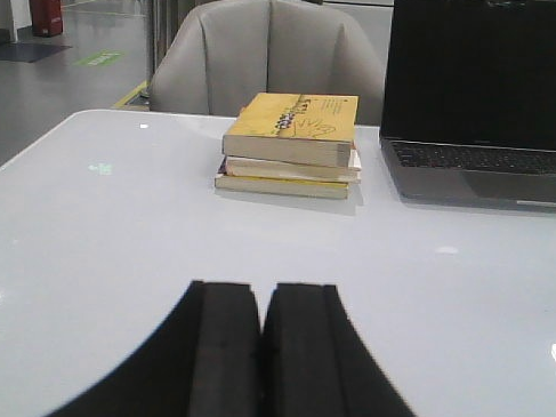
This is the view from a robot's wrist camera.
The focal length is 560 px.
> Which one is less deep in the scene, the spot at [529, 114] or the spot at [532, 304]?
The spot at [532, 304]
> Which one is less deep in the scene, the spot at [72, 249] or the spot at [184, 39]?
The spot at [72, 249]
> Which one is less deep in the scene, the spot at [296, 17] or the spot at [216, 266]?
The spot at [216, 266]
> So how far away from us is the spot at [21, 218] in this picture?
21.6 inches
